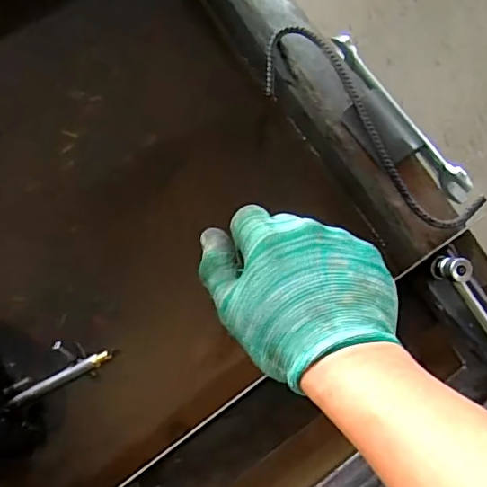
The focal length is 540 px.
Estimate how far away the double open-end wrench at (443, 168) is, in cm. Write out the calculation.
Opposite edges: (338, 36), (465, 195)
Actual size across the view ~ 16.9 cm
Size in pixels = sqrt((465 - 338)**2 + (195 - 36)**2) = 203 px
Depth = focal length * actual size / size in pixels = 540 * 16.9 / 203 = 45.0 cm
